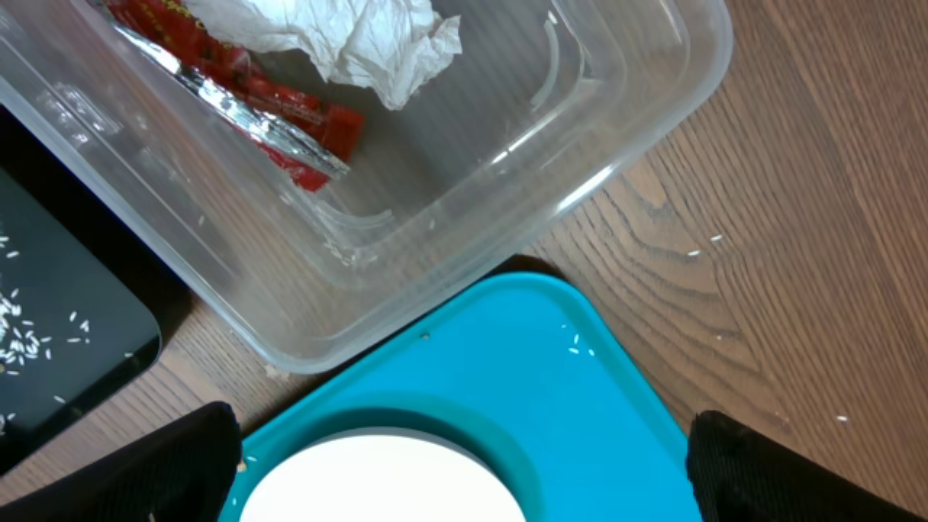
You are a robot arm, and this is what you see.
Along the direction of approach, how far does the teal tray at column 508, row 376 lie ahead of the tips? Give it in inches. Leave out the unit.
6
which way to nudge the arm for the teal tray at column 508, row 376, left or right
right
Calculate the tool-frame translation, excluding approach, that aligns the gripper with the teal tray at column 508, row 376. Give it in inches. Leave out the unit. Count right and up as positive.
1, -5
